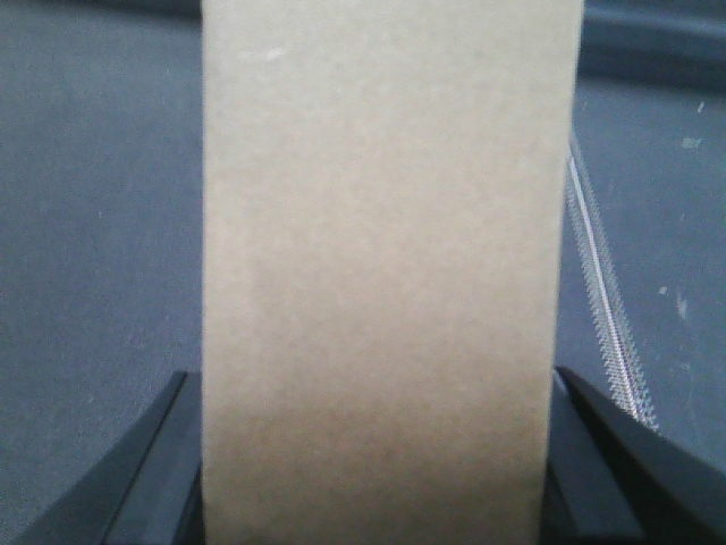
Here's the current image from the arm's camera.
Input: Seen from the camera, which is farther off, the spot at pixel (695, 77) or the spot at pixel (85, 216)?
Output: the spot at pixel (695, 77)
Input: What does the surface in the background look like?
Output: It is a dark blue-grey surface with small pale specks and scuffs.
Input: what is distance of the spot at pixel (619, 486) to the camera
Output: 0.074 m
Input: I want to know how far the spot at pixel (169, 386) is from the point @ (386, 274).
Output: 0.045 m
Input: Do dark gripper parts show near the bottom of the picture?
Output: Yes, on both sides.
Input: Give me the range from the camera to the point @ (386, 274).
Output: 0.075 m
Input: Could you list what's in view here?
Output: A plain tan object, dark gripper parts, a thin ridged pale strip, and a dark surface.
